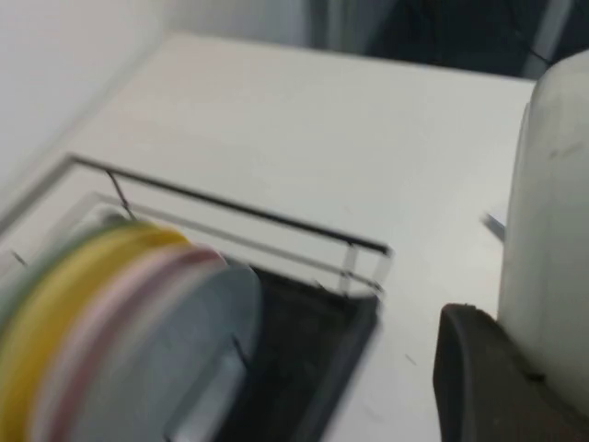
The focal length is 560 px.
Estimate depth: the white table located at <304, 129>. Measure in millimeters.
Around 648 millimeters
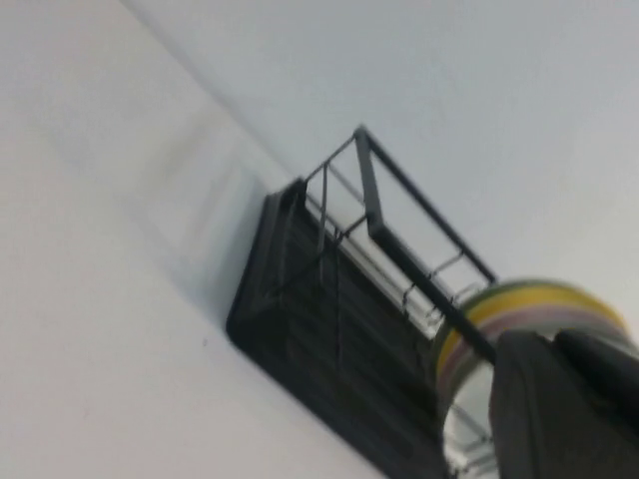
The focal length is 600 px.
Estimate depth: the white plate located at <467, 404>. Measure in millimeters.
Around 512 millimeters
